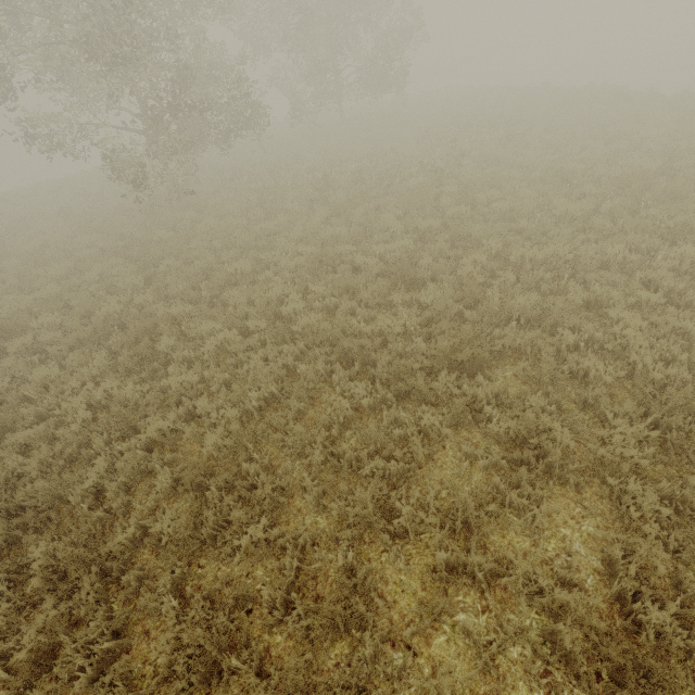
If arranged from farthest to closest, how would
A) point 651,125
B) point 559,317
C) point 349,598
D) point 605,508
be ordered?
point 651,125, point 559,317, point 605,508, point 349,598

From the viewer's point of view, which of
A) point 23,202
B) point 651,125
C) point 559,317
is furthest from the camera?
point 23,202

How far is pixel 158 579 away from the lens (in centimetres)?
381

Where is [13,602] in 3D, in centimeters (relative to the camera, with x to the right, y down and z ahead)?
(-389, 297, 405)

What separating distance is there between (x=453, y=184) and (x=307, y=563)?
12190mm

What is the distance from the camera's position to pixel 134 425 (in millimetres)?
5844

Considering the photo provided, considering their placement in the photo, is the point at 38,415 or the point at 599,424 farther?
the point at 38,415

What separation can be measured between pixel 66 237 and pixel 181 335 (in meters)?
11.3

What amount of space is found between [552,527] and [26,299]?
13.3m

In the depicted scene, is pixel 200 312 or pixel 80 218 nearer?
pixel 200 312

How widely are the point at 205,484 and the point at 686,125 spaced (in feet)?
64.3

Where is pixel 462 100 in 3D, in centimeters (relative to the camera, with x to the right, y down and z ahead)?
(824, -1776, 2498)

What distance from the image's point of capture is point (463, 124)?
1873 cm

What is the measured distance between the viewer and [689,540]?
3.62 metres

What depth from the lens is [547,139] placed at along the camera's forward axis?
1420cm

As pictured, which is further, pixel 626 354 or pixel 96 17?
pixel 96 17

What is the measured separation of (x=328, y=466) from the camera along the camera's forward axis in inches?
195

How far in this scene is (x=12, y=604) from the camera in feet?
13.5

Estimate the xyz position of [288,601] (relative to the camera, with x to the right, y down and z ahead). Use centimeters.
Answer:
(-63, 270, 370)

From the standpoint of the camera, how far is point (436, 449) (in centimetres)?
469
